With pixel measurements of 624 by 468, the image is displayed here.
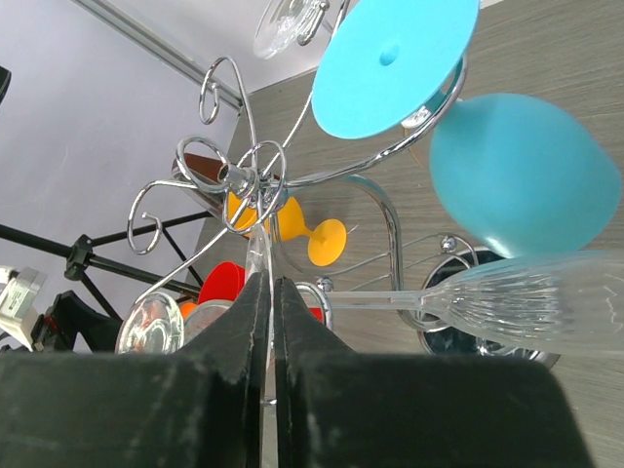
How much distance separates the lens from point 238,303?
0.110 metres

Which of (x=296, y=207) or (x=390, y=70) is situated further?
(x=296, y=207)

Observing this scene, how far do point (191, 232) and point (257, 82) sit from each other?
0.375 m

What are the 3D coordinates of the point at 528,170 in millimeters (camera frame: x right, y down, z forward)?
(100, -30, 203)

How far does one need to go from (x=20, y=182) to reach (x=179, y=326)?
71.5 centimetres

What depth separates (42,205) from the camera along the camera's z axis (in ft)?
2.476

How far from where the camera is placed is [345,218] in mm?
638

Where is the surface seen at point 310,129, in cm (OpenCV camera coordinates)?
(-0.4, -19.2, 77.8)

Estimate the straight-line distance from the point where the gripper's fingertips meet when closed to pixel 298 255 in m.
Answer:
0.529

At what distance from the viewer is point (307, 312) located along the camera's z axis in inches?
4.12

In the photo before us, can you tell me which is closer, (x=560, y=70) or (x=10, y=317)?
(x=10, y=317)

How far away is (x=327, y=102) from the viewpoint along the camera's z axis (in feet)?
0.598

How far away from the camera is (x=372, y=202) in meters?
0.614

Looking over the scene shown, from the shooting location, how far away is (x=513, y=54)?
54.2 centimetres

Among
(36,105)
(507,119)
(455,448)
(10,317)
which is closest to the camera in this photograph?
(455,448)

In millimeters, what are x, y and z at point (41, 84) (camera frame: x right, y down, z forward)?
(-510, -282, 752)

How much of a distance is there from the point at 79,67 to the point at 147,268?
1.418ft

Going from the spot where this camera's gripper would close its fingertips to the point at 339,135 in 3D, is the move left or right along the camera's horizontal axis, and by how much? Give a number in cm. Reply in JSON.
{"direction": "right", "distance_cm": 2.5}

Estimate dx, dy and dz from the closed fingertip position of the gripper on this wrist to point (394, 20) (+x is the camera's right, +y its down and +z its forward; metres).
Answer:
(0.049, -0.108, 0.033)

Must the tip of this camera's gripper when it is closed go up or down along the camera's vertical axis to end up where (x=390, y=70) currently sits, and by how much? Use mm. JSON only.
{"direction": "up", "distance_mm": 81}

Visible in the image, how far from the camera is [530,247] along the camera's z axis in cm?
21.7

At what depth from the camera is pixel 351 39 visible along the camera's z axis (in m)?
0.197

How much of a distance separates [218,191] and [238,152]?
0.744 metres

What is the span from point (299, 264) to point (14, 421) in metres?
0.644

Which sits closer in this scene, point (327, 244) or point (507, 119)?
point (507, 119)

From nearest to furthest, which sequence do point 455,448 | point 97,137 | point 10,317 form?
point 455,448, point 10,317, point 97,137

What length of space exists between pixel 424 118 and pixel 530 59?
0.461 m
